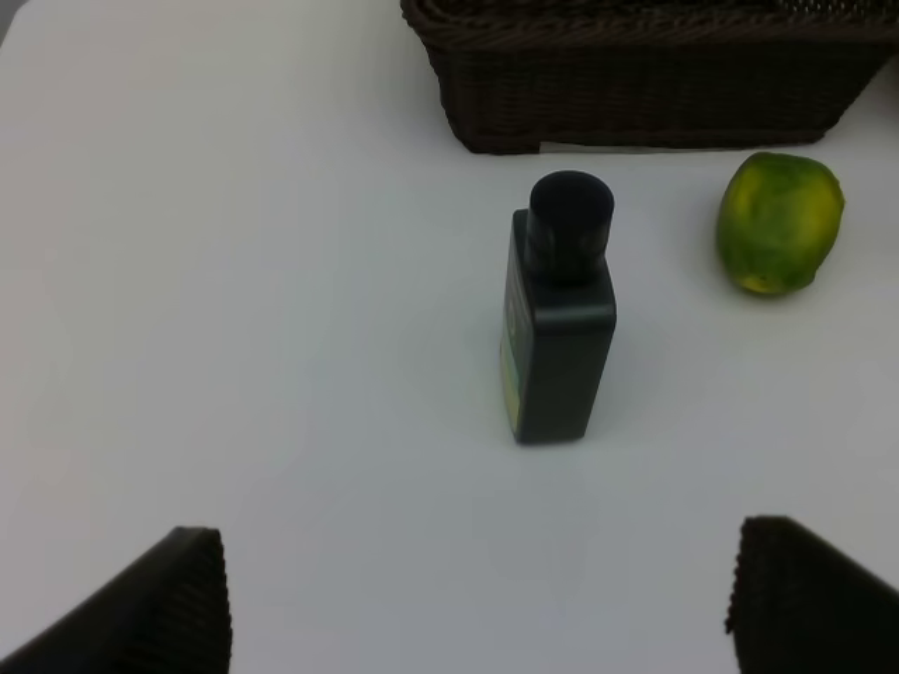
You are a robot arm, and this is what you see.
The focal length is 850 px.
Query: What is the Euclidean distance from the gripper fingertips to the dark brown basket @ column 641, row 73? Give it in mm. Digits only.
Result: 403
Query: Work out how far left or right the green fruit is from the claw. Give it in mm. Digits only. Use signs: + is right.
Result: 163
Query: Is the target, the dark green pump bottle, left or right of where the fingers are?
Result: right
